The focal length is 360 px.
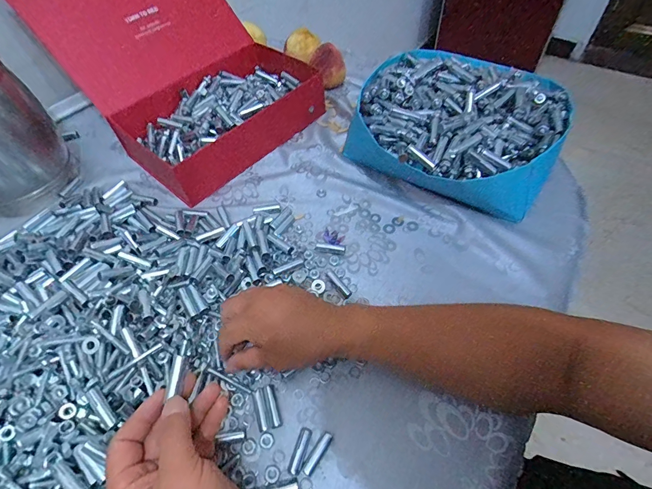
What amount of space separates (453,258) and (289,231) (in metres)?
0.219

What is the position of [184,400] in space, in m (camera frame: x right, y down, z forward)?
(-0.115, 0.127, 0.291)

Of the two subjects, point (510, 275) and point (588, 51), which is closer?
point (510, 275)

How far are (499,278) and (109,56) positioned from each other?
652mm

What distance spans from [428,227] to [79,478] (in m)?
0.451

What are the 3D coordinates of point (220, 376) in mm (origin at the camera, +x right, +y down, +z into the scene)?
(-109, 136, 370)

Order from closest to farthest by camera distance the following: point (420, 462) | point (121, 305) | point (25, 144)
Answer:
1. point (420, 462)
2. point (121, 305)
3. point (25, 144)

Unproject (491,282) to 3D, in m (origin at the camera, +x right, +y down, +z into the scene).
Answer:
(0.203, 0.047, 0.439)

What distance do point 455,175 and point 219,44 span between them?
0.477 metres

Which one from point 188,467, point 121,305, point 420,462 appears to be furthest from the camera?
point 121,305

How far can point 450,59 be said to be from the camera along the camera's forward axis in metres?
0.552

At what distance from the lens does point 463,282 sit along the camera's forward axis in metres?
0.442

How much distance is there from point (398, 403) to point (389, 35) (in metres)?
0.955

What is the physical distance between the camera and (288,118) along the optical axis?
598 mm

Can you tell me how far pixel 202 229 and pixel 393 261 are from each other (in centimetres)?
26.1

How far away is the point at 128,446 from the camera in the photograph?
0.270 m

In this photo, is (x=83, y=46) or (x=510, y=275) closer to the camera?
(x=510, y=275)

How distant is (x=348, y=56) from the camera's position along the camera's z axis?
751mm

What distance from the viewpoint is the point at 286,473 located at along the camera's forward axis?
0.327 metres

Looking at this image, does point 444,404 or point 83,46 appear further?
point 83,46

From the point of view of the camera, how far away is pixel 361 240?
0.483 m

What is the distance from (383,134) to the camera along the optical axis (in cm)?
48.5

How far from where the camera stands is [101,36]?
1.804ft
